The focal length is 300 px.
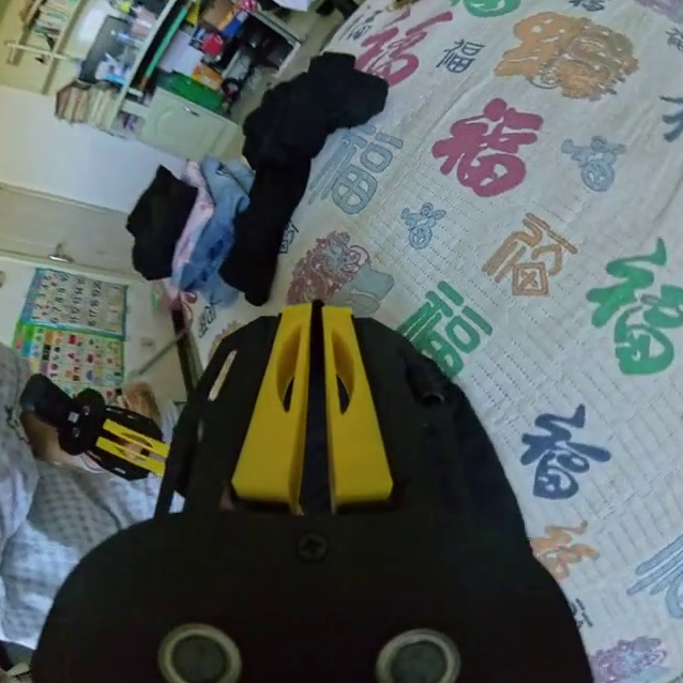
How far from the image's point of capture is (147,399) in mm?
1196

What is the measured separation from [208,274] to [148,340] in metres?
1.712

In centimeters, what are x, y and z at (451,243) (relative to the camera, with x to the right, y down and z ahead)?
(13.4, -11.5, 34.0)

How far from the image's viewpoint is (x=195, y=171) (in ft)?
1.867

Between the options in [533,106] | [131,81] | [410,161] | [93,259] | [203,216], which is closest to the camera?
[533,106]

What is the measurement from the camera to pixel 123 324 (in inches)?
72.73

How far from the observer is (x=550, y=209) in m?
0.263

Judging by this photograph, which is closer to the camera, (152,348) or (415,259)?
(415,259)

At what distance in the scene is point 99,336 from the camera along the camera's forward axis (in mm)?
1656

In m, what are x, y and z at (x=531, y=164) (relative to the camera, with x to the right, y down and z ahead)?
(0.225, -0.196, 0.273)

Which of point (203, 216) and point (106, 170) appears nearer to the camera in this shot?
point (203, 216)

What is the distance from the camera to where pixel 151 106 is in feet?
4.828

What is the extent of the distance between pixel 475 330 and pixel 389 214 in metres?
0.203

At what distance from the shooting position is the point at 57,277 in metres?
1.598

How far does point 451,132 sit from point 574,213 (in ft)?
0.660

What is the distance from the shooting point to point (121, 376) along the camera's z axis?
1.638 metres

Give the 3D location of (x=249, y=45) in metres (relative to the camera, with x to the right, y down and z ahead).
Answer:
(-0.607, -2.103, 1.429)

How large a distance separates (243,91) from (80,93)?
1.397 metres

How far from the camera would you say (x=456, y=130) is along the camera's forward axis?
1.092 feet

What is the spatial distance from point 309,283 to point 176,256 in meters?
0.336

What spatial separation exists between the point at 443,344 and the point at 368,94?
41.1 cm

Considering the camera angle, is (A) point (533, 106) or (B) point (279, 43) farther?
(B) point (279, 43)

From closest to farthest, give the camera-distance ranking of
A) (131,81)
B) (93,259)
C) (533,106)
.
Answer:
(533,106) → (131,81) → (93,259)
